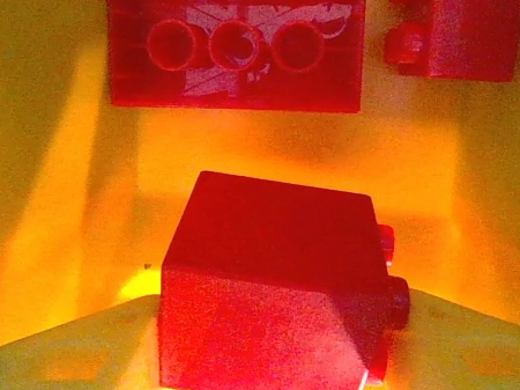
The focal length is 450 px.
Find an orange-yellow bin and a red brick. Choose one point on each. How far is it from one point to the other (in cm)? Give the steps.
Orange-yellow bin: at (27, 155), depth ≈ 9.0 cm
Red brick: at (275, 288), depth ≈ 7.5 cm
Difference across the image ≈ 5.4 cm
Depth difference = 9.0 - 7.5 = 1.5 cm
Straight-line distance = √(difference across the image² + depth difference²) = √(5.4² + 1.5²) = 5.6 cm
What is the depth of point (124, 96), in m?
0.118
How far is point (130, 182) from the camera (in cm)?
13.7
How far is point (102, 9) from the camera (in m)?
0.113
